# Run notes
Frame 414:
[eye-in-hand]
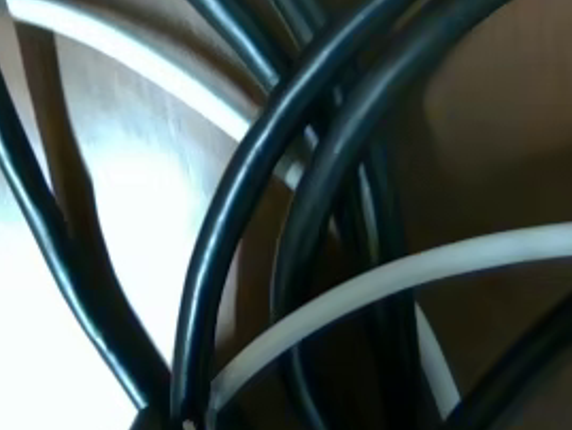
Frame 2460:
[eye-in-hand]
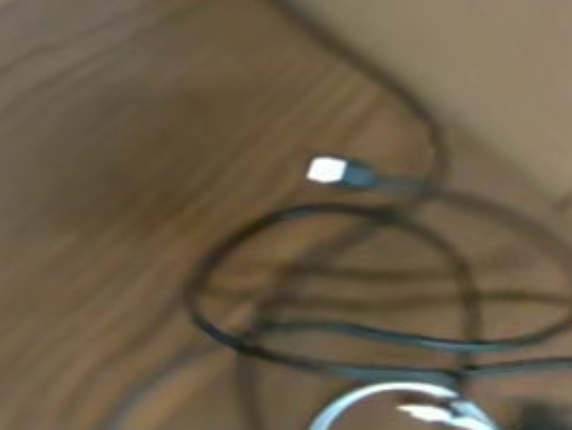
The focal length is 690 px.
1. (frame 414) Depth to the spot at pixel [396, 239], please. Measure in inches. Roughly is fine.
3 in
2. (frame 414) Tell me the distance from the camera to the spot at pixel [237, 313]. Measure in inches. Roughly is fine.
4 in
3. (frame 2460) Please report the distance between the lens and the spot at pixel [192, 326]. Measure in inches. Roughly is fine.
15 in
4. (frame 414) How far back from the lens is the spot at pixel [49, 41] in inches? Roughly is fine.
3 in
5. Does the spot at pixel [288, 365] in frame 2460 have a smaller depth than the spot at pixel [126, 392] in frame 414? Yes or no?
no
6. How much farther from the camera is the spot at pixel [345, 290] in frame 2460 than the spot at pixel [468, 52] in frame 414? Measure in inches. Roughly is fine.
12 in
